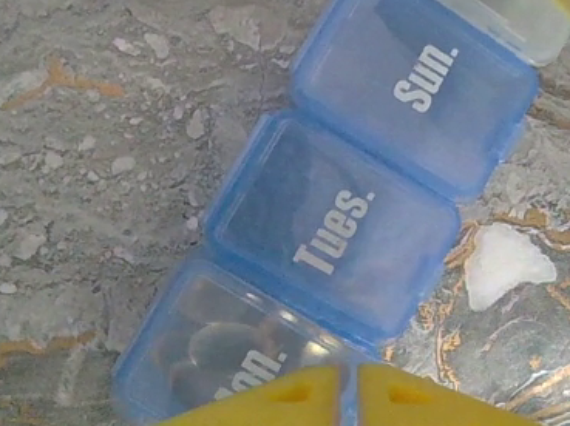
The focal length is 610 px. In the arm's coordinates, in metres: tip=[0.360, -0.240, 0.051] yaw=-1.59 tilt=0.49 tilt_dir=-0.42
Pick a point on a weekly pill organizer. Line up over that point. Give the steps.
Weekly pill organizer: at (332, 224)
Where the gripper would land: (334, 373)
Error right in the image ≈ 0.000 m
Error up in the image ≈ 0.026 m
Image right, in the arm's axes = (cos(yaw), sin(yaw)) = (cos(-1.59), sin(-1.59)) = (-0.019, -1.000)
Image up, in the arm's axes = (-sin(yaw), cos(yaw)) = (1.000, -0.019)
Move = error right · image right + error up · image up = 0.000 · (-0.019, -1.000) + 0.026 · (1.000, -0.019) = (0.026, 0.000) m
Goal = tip + move = (0.360, -0.240) + (0.026, 0.000) = (0.386, -0.240) m
Length of the move = √(0.026² + 0.000²) = 0.026 m
Lined up before the move (within 0.02 m)? 0.026 ≥ 0.02, so no
